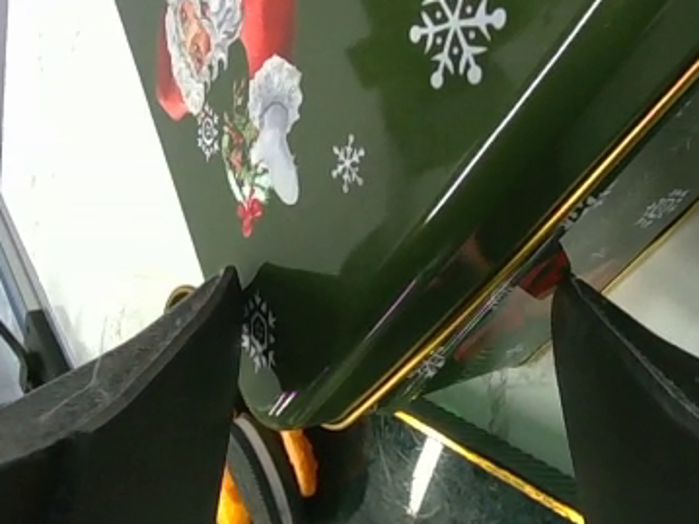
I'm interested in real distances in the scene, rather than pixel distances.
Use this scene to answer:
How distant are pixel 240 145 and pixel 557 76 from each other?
7.8 cm

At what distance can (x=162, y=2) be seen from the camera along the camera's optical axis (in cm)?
17.7

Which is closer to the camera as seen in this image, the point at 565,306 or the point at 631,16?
the point at 631,16

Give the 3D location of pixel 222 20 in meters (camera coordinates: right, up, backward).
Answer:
(-0.025, 0.049, -0.151)

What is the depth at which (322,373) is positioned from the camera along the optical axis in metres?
0.127

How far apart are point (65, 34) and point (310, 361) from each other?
1.325ft

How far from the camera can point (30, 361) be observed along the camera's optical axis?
55.9cm

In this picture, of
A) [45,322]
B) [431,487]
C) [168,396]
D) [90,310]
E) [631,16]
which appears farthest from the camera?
[45,322]

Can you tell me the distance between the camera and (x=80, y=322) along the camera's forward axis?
0.500 metres

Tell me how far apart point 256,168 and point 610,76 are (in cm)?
7.7

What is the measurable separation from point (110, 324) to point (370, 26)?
1.225ft

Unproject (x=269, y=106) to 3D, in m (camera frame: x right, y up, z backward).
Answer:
(-0.014, 0.028, -0.138)

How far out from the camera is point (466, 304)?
11.6 cm

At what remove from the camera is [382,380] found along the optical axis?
0.126 metres

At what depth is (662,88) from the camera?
0.277 feet

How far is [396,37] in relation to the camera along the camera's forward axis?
107 mm

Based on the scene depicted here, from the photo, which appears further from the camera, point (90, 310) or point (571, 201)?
point (90, 310)

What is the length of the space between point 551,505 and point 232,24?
0.387 ft

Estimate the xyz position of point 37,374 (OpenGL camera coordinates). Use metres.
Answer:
(-0.215, -0.077, -0.554)

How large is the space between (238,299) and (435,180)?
5.0 centimetres

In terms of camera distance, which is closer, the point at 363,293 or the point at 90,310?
the point at 363,293

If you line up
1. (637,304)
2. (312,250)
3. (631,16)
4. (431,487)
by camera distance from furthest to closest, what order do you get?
(431,487) > (637,304) > (312,250) > (631,16)

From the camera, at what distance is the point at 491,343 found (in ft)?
0.472
